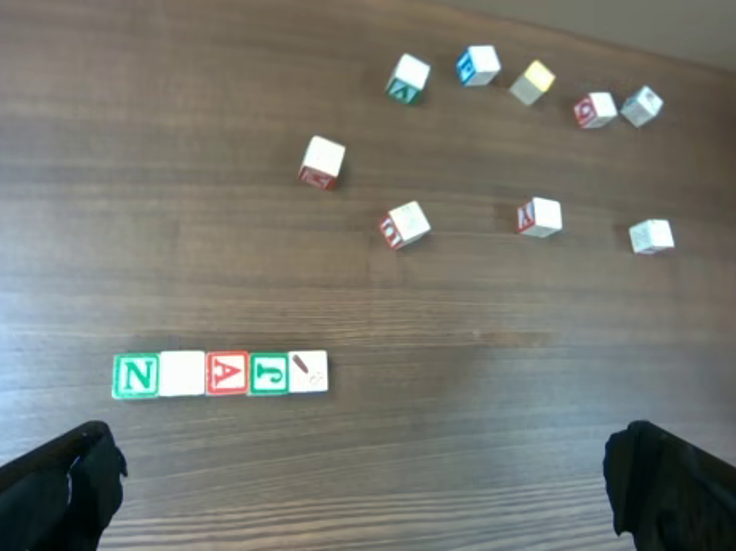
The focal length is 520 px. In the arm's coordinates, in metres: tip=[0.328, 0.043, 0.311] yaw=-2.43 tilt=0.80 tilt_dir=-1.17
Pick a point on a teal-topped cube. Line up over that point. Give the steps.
Teal-topped cube: at (269, 361)
Going straight down, the gripper lands at: (237, 429)
Error right in the picture: about 0.017 m
Error up in the picture: about 0.049 m
Picture right, in the arm's axes = (cos(yaw), sin(yaw)) = (cos(-2.43), sin(-2.43)) = (-0.757, -0.653)
Picture up, in the arm's axes = (-sin(yaw), cos(yaw)) = (0.653, -0.757)
Move = error right * picture right + error up * picture up = 0.017 * (-0.757, -0.653) + 0.049 * (0.653, -0.757) = (0.019, -0.048) m
Target = tip + move = (0.328, 0.043) + (0.019, -0.048) = (0.347, -0.005) m
Length of the move = sqrt(0.019^2 + (-0.048)^2) = 0.052 m
Lined up already (within 0.02 m)? 0.052 >= 0.02, so no
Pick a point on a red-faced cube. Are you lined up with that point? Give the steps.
Red-faced cube: at (323, 160)
Going straight down, the gripper lands at: (237, 429)
Error right in the picture: about 0.052 m
Error up in the picture: about 0.219 m
Picture right, in the arm's axes = (cos(yaw), sin(yaw)) = (cos(-2.43), sin(-2.43)) = (-0.757, -0.653)
Picture up, in the arm's axes = (-sin(yaw), cos(yaw)) = (0.653, -0.757)
Move = error right * picture right + error up * picture up = 0.052 * (-0.757, -0.653) + 0.219 * (0.653, -0.757) = (0.104, -0.200) m
Target = tip + move = (0.328, 0.043) + (0.104, -0.200) = (0.432, -0.157) m
Length of the move = sqrt(0.104^2 + (-0.200)^2) = 0.225 m
Lined up (within 0.02 m)? 0.225 >= 0.02, so no
